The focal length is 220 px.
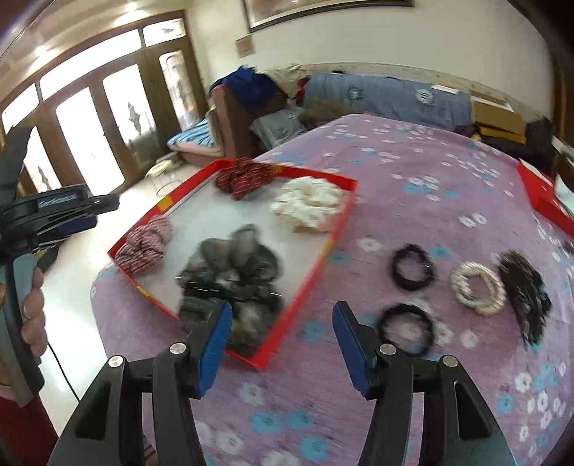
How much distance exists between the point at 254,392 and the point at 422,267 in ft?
0.65

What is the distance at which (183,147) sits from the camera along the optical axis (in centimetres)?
240.0

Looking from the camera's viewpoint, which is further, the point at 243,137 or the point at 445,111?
the point at 243,137

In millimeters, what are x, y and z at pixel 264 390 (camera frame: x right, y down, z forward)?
(-16, 119, 138)

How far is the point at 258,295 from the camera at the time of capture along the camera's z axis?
163 mm

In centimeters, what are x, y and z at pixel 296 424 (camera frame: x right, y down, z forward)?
(0.8, 13.6, 11.6)

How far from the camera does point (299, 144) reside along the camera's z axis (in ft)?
1.59

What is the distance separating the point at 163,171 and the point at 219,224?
2315mm

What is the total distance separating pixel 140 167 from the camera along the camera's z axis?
2744 millimetres

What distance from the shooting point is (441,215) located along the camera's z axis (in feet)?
0.84

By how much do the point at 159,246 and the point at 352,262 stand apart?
8.99 inches

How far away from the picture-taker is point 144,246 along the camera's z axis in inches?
9.23

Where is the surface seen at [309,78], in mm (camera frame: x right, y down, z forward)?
(220, -1503, 1780)

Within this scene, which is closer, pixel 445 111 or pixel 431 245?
pixel 431 245

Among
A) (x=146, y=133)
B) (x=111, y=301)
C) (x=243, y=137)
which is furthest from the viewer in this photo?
(x=146, y=133)

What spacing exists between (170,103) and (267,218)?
141.18 inches

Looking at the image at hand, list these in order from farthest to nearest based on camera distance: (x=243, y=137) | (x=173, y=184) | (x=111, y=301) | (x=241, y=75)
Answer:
(x=173, y=184) > (x=243, y=137) > (x=241, y=75) > (x=111, y=301)

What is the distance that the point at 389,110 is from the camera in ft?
4.40

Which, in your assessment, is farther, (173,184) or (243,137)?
(173,184)

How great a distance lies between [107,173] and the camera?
236.7 centimetres

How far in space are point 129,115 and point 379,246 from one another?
3.59m

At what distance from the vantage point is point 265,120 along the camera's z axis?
1638mm

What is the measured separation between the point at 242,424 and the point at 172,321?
0.397ft
